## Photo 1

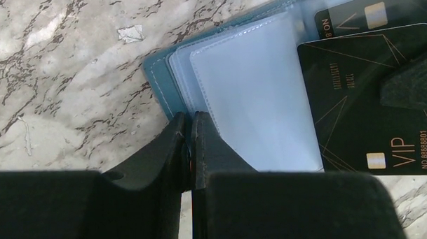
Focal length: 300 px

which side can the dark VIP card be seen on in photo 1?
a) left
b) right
b)
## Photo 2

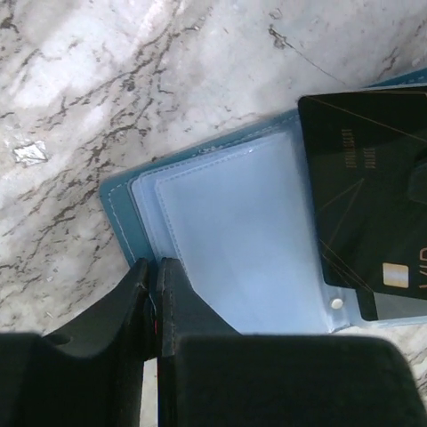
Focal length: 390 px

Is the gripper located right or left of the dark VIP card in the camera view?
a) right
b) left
b)
